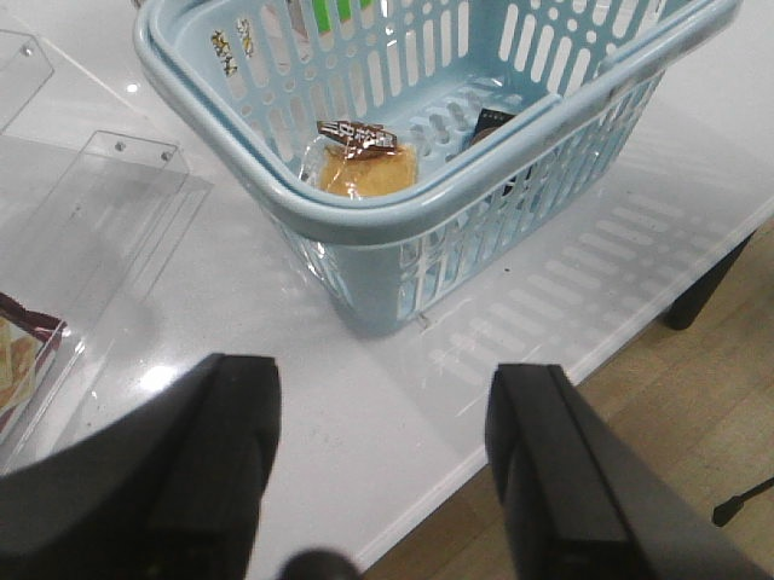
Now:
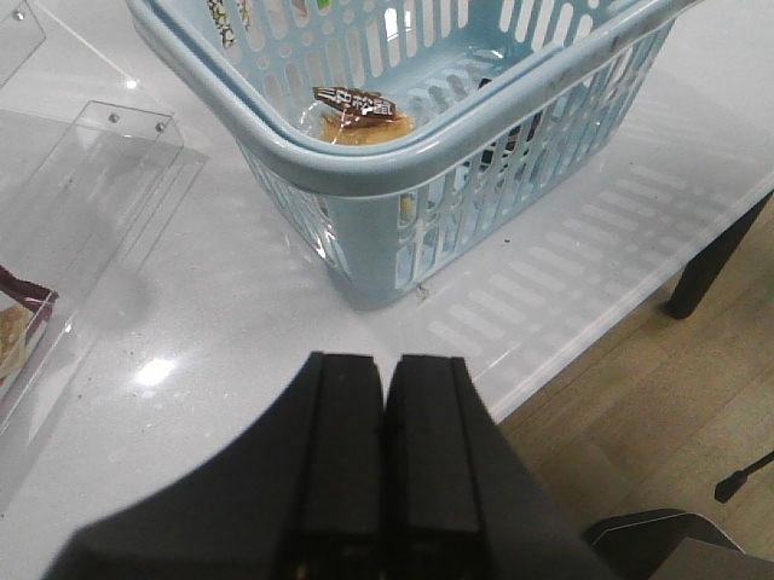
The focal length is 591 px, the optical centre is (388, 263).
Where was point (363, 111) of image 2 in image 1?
[365, 144]
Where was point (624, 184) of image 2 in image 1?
[622, 212]
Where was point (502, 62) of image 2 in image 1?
[502, 90]
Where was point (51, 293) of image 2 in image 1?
[60, 322]
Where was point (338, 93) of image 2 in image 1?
[340, 127]
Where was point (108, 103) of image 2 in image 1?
[115, 133]
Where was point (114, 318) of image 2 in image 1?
[122, 347]
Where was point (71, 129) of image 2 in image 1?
[80, 157]
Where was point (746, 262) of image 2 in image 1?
[745, 273]
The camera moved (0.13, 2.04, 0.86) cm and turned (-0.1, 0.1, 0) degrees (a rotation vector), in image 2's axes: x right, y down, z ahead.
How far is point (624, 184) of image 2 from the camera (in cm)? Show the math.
In image 1: (622, 212)
Lens distortion: small
Without the rotation = (622, 212) rotated by (0.1, -0.1, 0) degrees = (621, 211)
Disparity in y = 211 − 184 = 27 px
Pixels from centre = 211 − 263 = -52 px
Depth = (focal length × move down − pixels from centre × move ahead) ÷ disparity = (591 × 2.04 − (-52) × 0.86) ÷ 27 = (1205.64 − (-44.72)) ÷ 27 = 1250.36 ÷ 27 = 46.3 cm
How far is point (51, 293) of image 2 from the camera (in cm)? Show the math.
In image 1: (60, 322)
Lens distortion: small
Without the rotation = (60, 322) rotated by (0.1, -0.1, 0) degrees = (59, 321)
Disparity in y = 321 − 293 = 28 px
Pixels from centre = 321 − 263 = 58 px
Depth = (focal length × move down − pixels from centre × move ahead) ÷ disparity = (591 × 2.04 − 58 × 0.86) ÷ 28 = (1205.64 − 49.88) ÷ 28 = 1155.76 ÷ 28 = 41.3 cm
